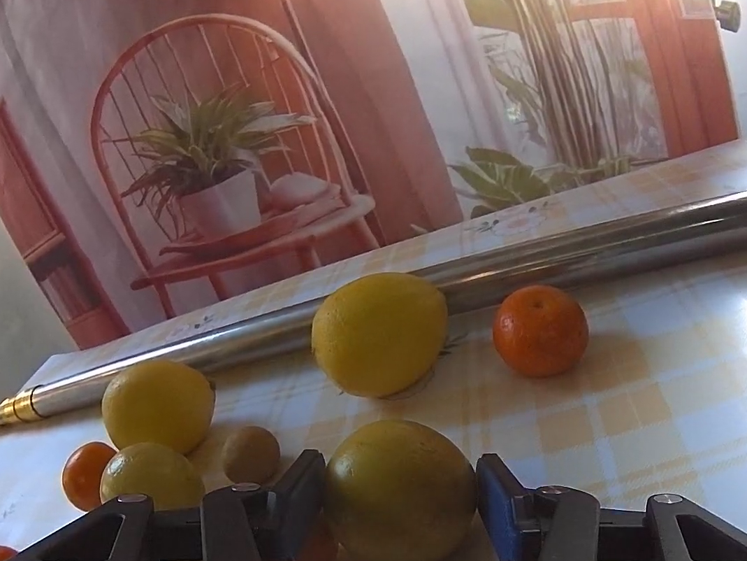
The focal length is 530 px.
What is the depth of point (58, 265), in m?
0.834
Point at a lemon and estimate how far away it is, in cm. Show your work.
Pixel: (380, 332)
Edge pixels: (312, 335), (446, 335)
Size in the image = 446 - 312 = 134 px
True size ≈ 5.9 cm
Distance = focal length · true size / size in the image = 530 · 5.9 / 134 = 23.3 cm
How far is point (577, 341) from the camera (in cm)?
20.0
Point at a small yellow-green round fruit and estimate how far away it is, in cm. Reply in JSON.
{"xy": [399, 487], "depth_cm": 12.2}
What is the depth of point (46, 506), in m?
0.273
